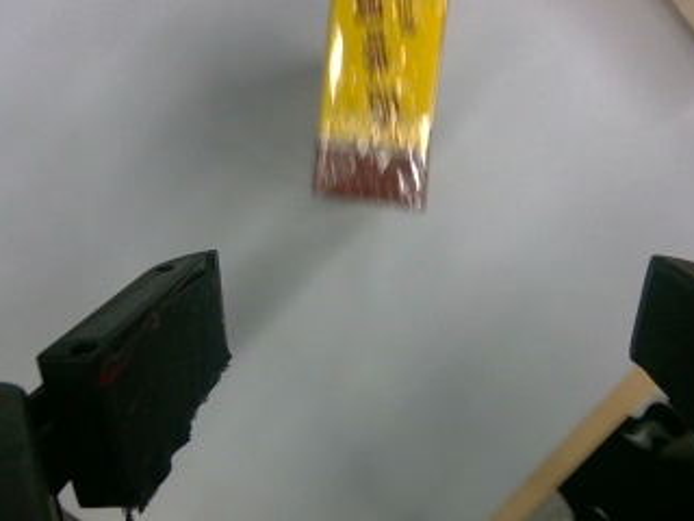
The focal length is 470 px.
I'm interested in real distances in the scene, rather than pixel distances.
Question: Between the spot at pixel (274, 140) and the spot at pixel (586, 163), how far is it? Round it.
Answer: approximately 15 cm

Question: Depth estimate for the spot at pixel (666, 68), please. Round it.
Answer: approximately 21 cm

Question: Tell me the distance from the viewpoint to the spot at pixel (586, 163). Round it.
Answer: approximately 22 cm

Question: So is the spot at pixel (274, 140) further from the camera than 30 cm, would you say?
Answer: nope

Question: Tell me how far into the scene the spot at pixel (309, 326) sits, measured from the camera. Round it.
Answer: approximately 23 cm

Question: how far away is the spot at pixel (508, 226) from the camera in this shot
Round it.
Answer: approximately 22 cm

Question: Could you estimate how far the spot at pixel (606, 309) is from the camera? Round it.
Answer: approximately 23 cm

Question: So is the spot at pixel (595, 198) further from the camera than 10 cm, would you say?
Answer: yep

